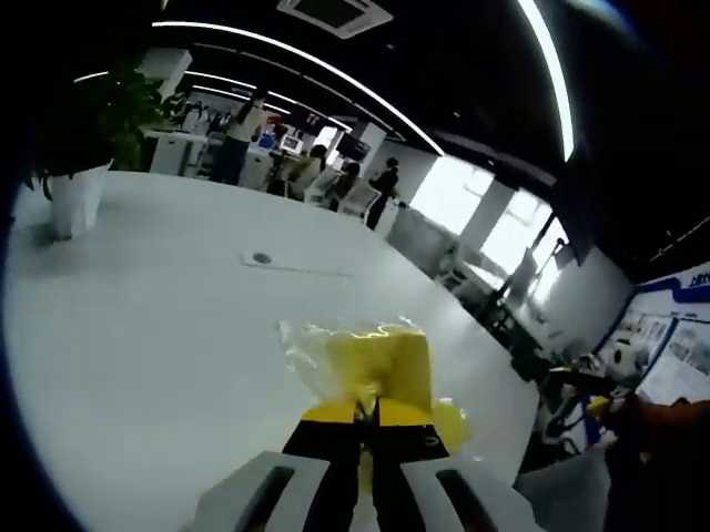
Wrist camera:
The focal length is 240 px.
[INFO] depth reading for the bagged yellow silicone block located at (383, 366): 11 cm.
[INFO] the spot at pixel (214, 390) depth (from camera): 18 cm.
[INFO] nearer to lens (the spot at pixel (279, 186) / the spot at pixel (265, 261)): The spot at pixel (265, 261).
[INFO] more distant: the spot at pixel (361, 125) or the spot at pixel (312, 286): The spot at pixel (361, 125).
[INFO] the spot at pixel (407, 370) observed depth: 11 cm.
